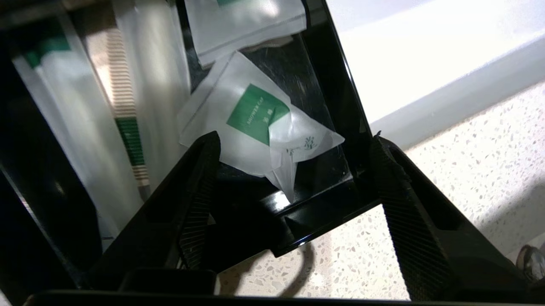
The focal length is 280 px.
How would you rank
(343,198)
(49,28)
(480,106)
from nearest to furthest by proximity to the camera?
1. (49,28)
2. (343,198)
3. (480,106)

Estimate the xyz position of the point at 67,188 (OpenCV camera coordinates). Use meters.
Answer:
(-0.127, 0.020, 0.169)

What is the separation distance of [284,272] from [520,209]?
0.222m

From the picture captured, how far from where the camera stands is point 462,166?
240mm

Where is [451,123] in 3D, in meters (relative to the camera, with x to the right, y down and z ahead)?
(0.157, -0.029, 0.241)

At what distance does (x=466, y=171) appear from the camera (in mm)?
241

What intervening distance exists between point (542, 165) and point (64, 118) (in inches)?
14.79

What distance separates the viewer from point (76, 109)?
148 millimetres

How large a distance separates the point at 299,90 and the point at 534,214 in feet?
0.810

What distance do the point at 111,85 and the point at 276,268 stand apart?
6.42 inches

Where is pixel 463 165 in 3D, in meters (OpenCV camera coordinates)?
(0.167, 0.008, 0.240)

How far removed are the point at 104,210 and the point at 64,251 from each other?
49 millimetres

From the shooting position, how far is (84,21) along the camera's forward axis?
15.0 centimetres

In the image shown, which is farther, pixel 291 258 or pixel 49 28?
pixel 291 258

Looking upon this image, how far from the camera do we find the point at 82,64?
14.7 cm

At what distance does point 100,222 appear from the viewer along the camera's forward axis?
0.174m

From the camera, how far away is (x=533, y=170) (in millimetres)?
250

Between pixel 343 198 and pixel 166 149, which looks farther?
pixel 343 198

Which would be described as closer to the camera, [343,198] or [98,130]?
[98,130]

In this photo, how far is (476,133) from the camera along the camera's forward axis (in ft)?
0.799

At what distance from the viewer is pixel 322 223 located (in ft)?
0.554

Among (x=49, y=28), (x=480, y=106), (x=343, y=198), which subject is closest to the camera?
(x=49, y=28)

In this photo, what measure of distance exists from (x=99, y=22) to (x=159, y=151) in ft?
0.258
